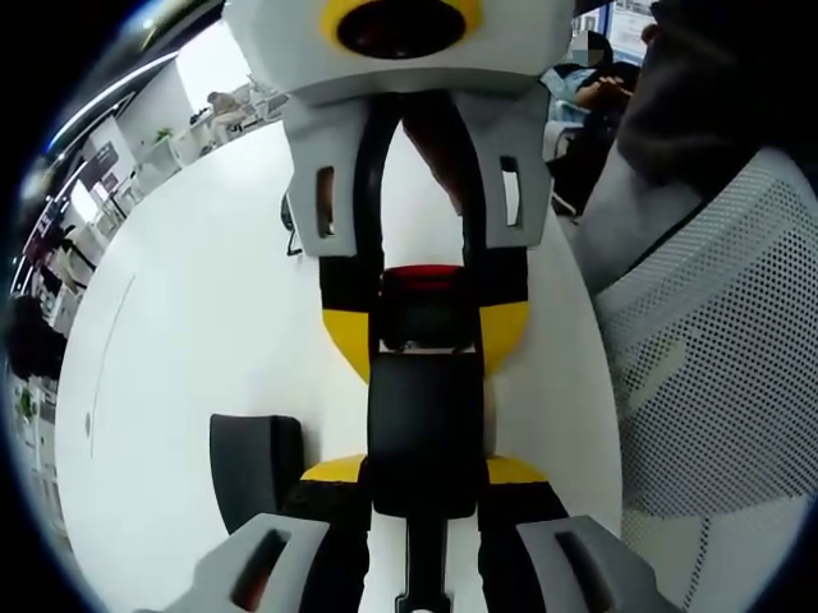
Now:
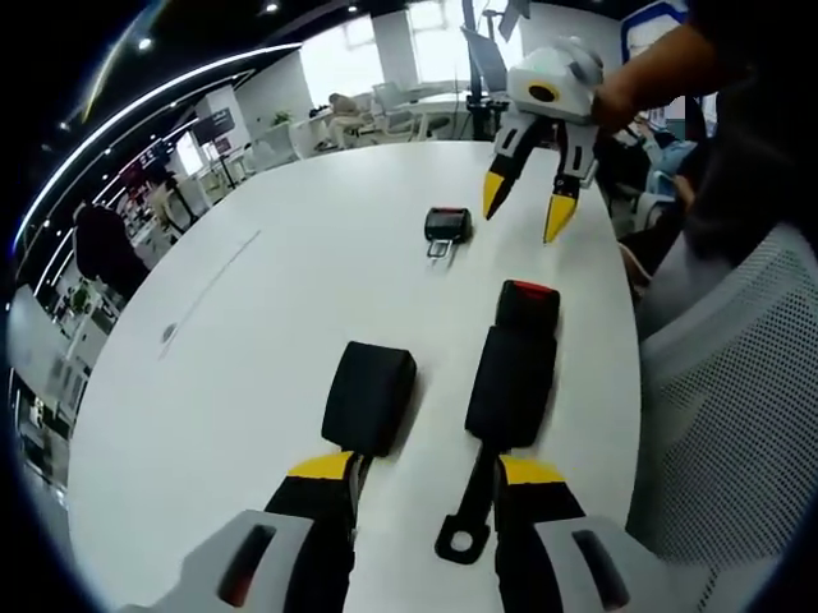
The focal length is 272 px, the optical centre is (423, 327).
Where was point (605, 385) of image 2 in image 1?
[561, 373]
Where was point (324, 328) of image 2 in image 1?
[197, 387]
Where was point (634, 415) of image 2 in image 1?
[607, 402]
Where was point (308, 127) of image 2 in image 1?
[190, 135]
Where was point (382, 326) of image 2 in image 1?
[252, 368]
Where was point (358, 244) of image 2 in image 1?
[217, 261]
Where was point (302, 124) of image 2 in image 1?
[184, 134]
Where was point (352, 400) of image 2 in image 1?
[238, 492]
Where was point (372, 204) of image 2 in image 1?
[232, 205]
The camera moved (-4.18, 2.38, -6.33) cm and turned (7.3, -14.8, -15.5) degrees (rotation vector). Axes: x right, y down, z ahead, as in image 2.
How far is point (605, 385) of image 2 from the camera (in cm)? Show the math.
Match in image 1: (561, 373)
Lens distortion: too large to triangulate
Estimated depth: about 17.8 cm
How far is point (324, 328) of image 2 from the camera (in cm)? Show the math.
Match in image 1: (197, 387)
Lens distortion: too large to triangulate
Estimated depth: about 25.0 cm
